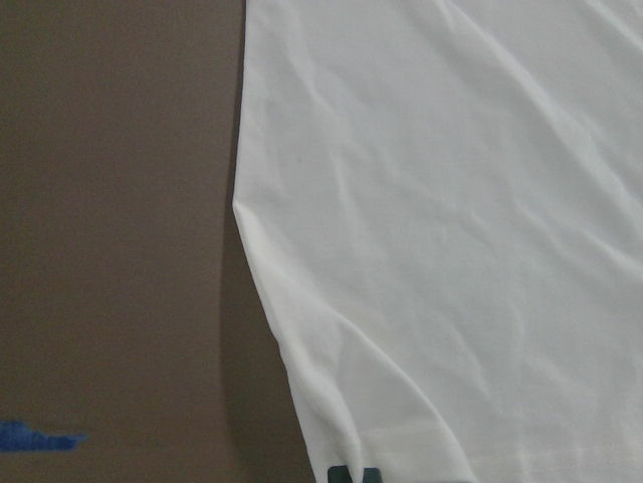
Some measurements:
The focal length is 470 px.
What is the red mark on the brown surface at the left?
It's blue, not red; it looks like tape.
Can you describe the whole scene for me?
Creased, pale fabric fills most of the right side of the view, with its edge angling inward toward the bottom. To its left is a plain brown surface with a ragged strip of color near the lower left corner. Two small dark tips poke in at the bottom, by the fabric's lower edge.
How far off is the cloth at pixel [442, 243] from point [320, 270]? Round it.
~6 cm
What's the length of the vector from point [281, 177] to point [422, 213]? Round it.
~7 cm
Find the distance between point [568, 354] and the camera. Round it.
~22 cm
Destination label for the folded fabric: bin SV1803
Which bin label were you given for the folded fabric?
SV1803
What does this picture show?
A piece of white fabric lies or hangs against a plain brown surface, with the dark tips of my gripper just visible at the bottom edge.
